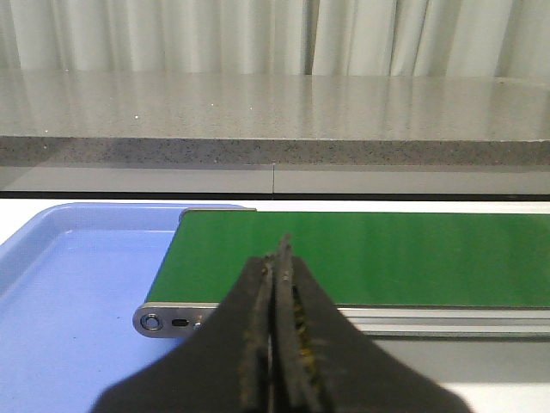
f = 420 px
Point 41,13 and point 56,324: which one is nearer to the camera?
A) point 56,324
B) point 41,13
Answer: A
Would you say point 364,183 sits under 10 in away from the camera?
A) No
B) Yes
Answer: A
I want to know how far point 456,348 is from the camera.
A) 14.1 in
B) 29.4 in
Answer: A
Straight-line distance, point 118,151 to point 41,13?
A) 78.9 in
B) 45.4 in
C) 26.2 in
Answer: C
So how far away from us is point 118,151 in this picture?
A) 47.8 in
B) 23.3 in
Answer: B
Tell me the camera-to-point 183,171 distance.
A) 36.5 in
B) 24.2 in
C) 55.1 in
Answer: B
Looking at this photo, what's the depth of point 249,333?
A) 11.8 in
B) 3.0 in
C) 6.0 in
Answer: B
